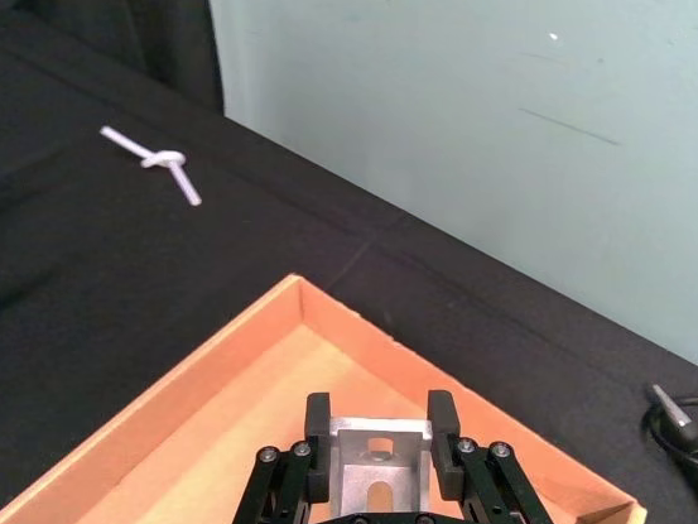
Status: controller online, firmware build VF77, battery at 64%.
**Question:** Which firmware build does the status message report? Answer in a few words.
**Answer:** Build VF77

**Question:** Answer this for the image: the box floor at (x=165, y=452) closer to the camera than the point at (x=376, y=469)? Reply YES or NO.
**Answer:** NO

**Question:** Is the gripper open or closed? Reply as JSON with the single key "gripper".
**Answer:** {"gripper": "open"}

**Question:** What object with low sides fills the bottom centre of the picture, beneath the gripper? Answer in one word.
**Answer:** Box

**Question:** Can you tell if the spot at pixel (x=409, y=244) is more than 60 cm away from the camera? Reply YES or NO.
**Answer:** NO

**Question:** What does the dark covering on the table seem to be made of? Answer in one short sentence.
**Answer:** It seems to be made of fabric.

